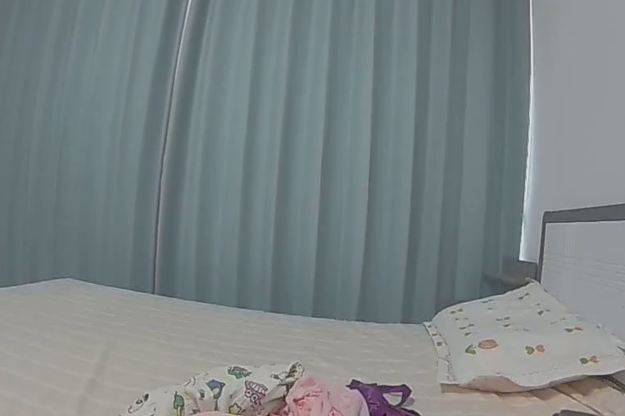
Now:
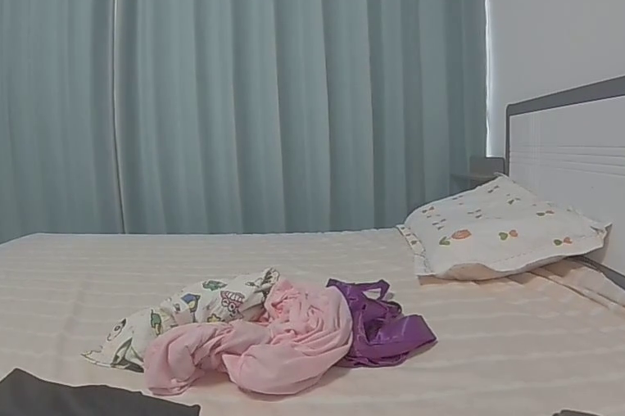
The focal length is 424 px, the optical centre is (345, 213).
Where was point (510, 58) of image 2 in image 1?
[550, 165]
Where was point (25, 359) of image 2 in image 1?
[45, 415]
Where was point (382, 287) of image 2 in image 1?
[404, 392]
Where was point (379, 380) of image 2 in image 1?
out of view
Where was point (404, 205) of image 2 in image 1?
[433, 299]
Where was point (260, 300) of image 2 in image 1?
[282, 393]
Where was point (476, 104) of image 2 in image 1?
[513, 206]
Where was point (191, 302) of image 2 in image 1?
[215, 389]
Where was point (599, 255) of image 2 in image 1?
[624, 377]
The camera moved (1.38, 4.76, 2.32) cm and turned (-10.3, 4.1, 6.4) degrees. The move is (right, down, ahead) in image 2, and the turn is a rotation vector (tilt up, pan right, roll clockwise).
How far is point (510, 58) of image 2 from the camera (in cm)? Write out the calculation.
In image 1: (550, 165)
Lens distortion: too large to triangulate
Depth ≈ 151.0 cm
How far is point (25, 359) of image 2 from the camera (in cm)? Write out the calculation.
In image 1: (45, 415)
Lens distortion: too large to triangulate
Depth ≈ 55.9 cm
